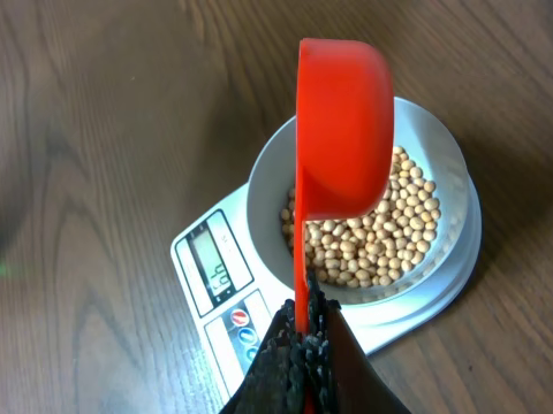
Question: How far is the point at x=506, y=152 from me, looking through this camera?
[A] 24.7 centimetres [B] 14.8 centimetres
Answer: [A]

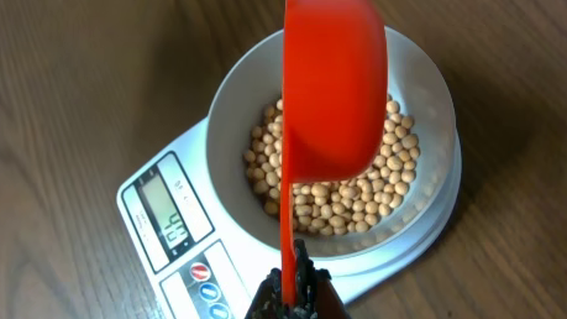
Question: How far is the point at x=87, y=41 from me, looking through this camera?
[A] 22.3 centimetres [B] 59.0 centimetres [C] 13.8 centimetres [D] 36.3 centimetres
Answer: [D]

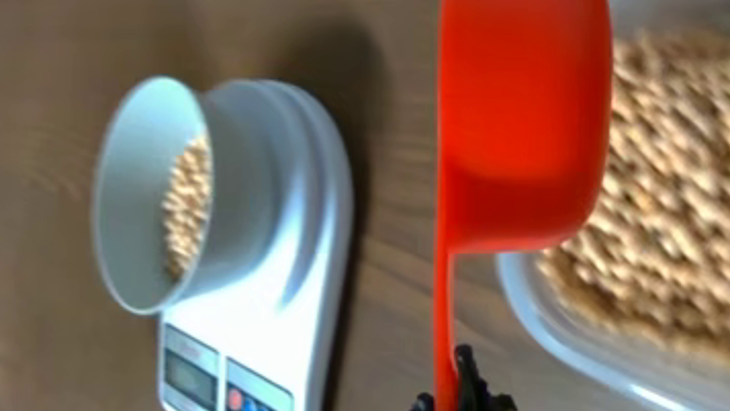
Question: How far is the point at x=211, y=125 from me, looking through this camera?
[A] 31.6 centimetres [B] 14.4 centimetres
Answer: [A]

